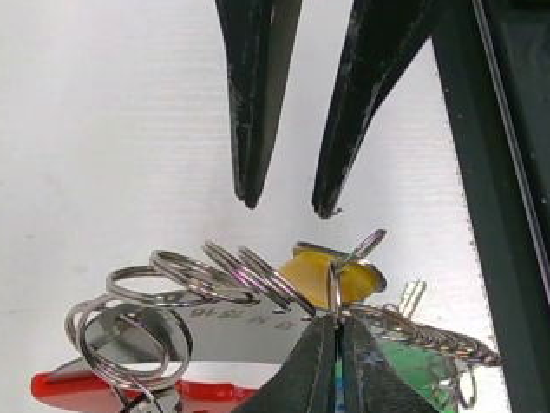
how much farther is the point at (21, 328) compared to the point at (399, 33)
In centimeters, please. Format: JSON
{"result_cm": 14.5}
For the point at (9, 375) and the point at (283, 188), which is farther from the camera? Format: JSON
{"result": "point at (283, 188)"}
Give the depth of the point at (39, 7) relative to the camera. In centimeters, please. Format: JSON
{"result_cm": 35.4}
